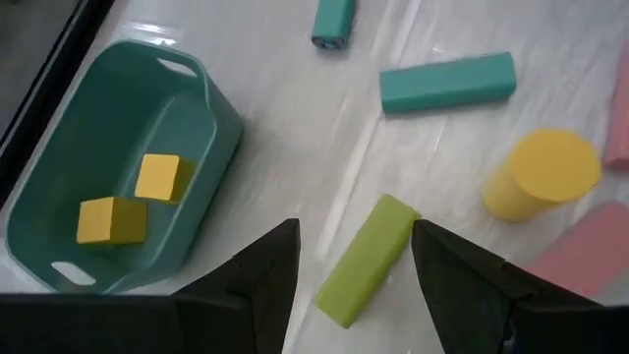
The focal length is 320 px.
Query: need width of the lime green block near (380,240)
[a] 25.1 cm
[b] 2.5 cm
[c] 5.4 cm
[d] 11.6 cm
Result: b
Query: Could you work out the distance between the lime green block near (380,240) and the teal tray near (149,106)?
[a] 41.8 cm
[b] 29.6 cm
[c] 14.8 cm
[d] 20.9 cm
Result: d
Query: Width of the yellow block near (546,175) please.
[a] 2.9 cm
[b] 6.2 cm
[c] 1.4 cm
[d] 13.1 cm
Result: a
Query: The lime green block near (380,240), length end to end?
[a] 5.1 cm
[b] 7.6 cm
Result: b
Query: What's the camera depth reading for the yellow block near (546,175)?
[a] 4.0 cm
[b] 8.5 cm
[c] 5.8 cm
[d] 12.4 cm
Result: d
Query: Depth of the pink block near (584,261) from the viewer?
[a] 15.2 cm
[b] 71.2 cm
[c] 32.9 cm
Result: a
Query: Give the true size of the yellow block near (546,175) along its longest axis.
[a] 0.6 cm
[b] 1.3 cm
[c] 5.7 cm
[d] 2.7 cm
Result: c
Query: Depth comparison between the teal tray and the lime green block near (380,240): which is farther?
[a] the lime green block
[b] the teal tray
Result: b
